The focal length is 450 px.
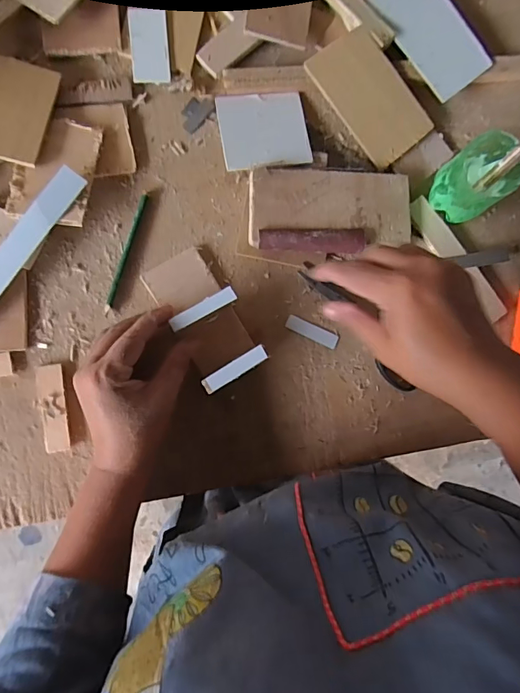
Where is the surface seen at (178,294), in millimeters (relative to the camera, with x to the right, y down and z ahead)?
(-73, -47, 402)

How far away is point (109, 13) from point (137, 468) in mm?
409

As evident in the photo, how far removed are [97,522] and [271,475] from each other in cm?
15.5

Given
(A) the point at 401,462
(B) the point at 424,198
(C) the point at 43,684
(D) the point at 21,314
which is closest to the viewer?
(C) the point at 43,684

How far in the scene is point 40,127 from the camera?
1.274ft

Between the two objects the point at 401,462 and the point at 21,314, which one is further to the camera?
the point at 401,462

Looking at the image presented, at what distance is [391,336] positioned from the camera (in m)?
0.290

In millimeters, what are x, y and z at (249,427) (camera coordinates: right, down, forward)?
(-10, 74, 406)

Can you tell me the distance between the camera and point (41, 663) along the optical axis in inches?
10.92

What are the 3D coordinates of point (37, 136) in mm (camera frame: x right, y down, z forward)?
(-193, -182, 386)

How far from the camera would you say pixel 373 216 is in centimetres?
41.5

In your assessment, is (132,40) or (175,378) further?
(132,40)

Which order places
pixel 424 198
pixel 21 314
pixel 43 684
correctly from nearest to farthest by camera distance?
1. pixel 43 684
2. pixel 21 314
3. pixel 424 198

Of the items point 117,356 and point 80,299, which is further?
point 80,299

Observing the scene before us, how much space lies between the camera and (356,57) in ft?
1.379

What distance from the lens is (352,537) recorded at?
0.273 meters

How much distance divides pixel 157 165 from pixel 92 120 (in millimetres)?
68

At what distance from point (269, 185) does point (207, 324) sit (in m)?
0.137

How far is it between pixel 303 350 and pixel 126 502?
7.84 inches

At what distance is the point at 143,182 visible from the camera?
0.413 m

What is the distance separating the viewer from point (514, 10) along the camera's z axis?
464mm

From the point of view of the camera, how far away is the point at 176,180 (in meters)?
0.418

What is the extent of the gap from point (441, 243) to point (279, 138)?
185mm
